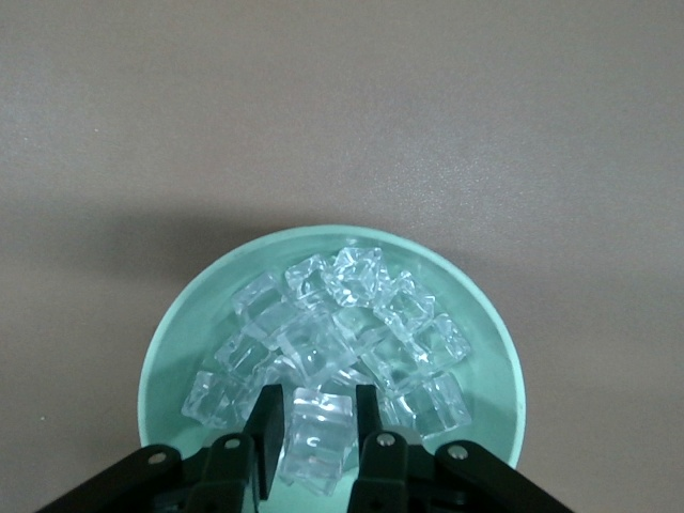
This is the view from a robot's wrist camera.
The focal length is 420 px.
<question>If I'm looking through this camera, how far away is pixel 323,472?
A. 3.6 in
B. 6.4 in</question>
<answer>B.</answer>
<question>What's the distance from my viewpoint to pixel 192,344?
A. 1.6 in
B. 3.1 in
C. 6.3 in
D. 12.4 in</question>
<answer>C.</answer>
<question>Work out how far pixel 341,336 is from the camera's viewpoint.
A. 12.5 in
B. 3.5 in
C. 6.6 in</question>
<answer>C.</answer>
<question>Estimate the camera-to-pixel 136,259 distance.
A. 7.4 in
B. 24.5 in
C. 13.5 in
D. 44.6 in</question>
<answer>A.</answer>
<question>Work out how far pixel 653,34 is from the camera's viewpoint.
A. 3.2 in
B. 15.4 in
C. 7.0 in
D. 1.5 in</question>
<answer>C.</answer>
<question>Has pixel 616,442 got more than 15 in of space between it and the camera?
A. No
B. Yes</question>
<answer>A.</answer>
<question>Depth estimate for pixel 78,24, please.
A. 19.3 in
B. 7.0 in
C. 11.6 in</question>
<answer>B.</answer>
